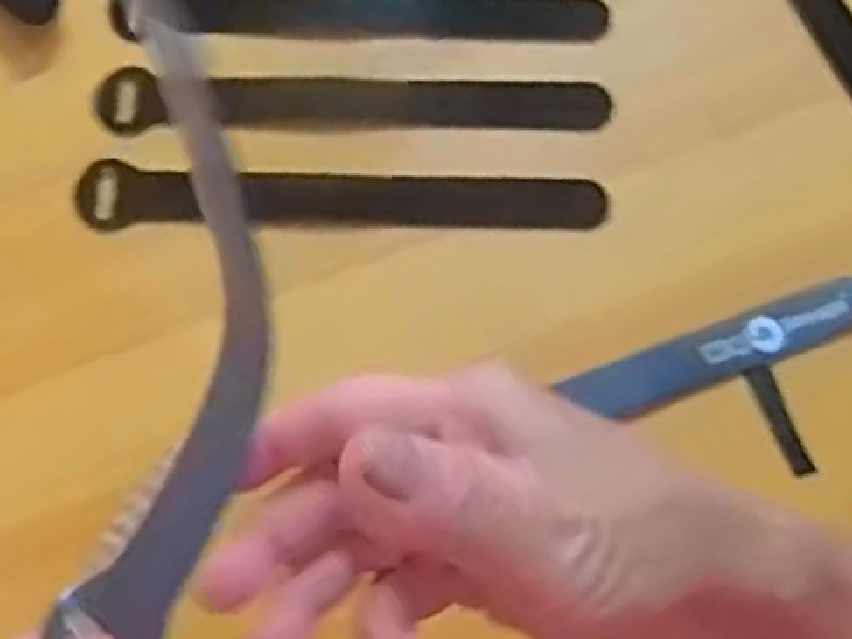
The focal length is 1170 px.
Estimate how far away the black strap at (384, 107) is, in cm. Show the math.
Endpoints: (92, 101), (611, 101)
Actual span: about 20.5 cm
Span in the image = 611 - 92 = 519 px
Depth = focal length * actual span / span in the image = 1170 * 20.5 / 519 = 46.2 cm
